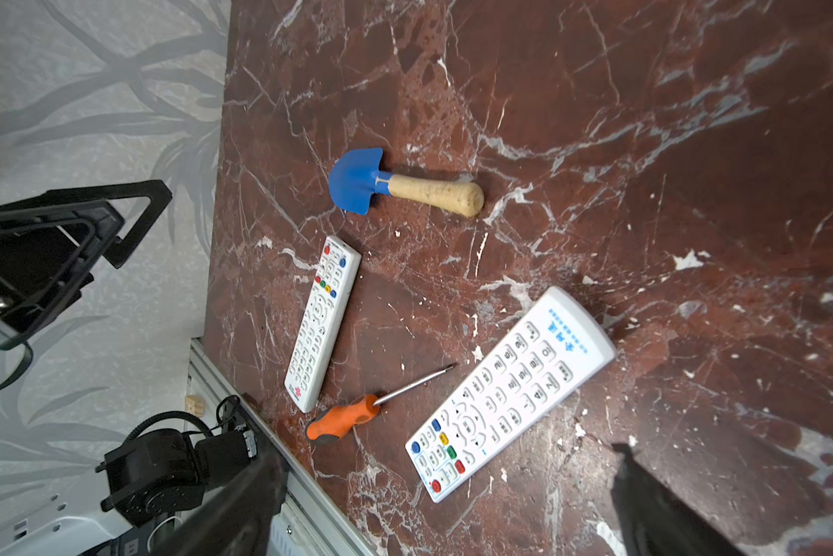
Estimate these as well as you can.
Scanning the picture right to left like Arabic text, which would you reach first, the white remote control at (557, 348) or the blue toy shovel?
the white remote control

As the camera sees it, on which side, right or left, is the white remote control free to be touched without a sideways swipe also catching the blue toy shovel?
right

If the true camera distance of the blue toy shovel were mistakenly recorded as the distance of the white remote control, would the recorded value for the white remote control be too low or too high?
too high

